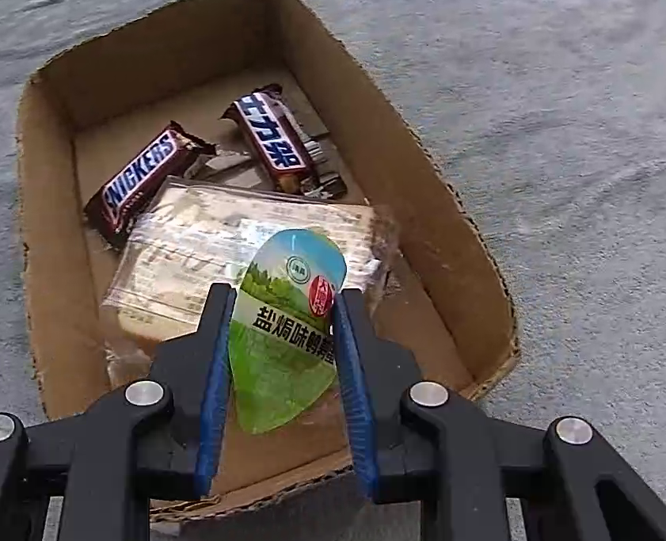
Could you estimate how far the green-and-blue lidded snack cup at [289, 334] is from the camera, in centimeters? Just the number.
11.3

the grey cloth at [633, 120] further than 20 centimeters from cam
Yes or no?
Yes

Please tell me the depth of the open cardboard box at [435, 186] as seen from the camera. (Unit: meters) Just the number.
0.195

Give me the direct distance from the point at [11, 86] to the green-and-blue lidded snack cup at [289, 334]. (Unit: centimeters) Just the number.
36.8

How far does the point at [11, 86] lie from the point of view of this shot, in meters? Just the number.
0.321

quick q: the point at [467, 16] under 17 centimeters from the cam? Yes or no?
No

